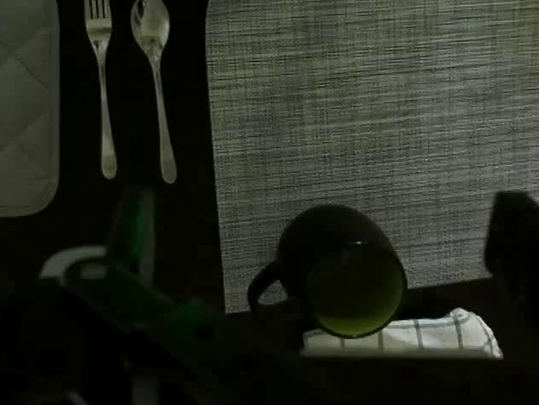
| the silver fork distance to camera (inches) | 21.3 |
| width across the black mug (inches) | 4.4 |
| camera-to-silver spoon distance (inches) | 20.9 |
